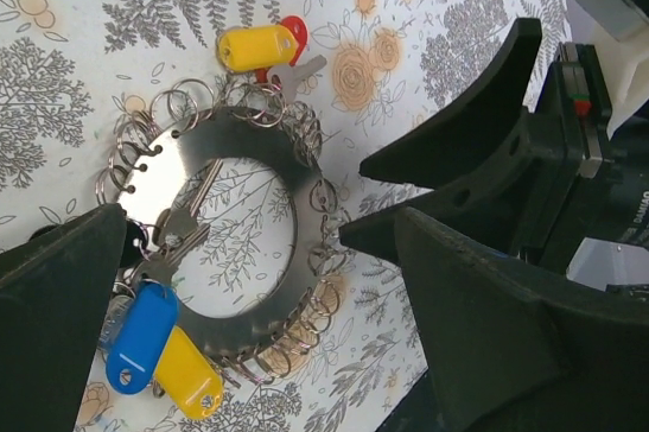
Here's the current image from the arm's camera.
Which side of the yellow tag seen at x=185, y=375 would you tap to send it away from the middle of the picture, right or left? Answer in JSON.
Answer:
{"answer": "right"}
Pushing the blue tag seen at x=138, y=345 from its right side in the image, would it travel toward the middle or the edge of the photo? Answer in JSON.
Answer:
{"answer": "the edge"}
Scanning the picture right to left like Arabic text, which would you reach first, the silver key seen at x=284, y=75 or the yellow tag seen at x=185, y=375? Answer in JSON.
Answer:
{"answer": "the silver key"}
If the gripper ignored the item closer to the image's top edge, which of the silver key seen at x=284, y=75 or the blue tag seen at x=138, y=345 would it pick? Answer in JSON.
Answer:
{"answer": "the blue tag"}
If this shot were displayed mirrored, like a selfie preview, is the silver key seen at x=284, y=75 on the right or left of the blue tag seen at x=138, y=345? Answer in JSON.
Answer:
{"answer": "left"}
